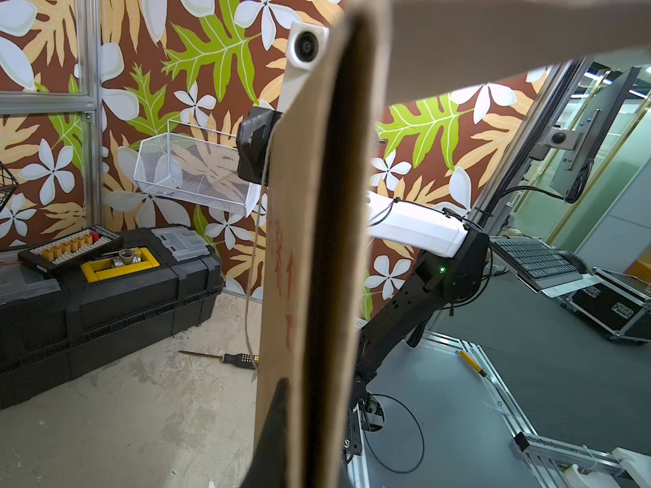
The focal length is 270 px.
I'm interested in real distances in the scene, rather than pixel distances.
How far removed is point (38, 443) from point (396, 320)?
60.6 centimetres

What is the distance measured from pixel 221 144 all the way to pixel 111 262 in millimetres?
367

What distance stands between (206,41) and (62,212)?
21.62 inches

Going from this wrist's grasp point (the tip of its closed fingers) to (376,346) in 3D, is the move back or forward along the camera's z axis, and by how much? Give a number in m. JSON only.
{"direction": "forward", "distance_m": 0.448}

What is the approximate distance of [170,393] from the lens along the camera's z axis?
1.678 feet

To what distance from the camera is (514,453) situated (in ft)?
2.309

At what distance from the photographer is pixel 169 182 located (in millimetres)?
691

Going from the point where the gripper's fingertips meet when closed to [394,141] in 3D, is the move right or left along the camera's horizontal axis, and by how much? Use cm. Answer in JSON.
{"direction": "right", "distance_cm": 17.3}

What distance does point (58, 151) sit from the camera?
591 mm

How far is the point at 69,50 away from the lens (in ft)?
1.796

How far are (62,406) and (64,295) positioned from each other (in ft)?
0.618

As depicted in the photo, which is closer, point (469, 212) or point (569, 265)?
point (469, 212)

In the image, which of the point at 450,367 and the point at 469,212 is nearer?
the point at 469,212

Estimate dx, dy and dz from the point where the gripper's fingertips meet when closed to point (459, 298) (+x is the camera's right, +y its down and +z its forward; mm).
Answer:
(229, 35, 387)

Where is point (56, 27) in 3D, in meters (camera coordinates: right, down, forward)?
(-0.558, -0.421, 0.506)

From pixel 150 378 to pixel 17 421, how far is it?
189mm

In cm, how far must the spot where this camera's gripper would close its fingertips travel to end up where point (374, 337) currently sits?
47.7

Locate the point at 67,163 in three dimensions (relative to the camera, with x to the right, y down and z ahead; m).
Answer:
(-0.654, -0.190, 0.625)

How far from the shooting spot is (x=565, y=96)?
0.627 metres

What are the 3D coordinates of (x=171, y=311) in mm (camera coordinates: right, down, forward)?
(-328, 134, 552)

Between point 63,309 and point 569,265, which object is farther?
point 569,265

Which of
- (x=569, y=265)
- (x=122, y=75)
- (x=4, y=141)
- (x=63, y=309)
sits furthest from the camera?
(x=569, y=265)

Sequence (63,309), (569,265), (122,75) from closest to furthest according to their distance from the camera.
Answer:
1. (63,309)
2. (122,75)
3. (569,265)

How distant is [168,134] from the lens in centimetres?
66.2

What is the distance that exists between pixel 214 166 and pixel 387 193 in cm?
46.7

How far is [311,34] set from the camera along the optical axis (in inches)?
9.39

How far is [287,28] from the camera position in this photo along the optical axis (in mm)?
583
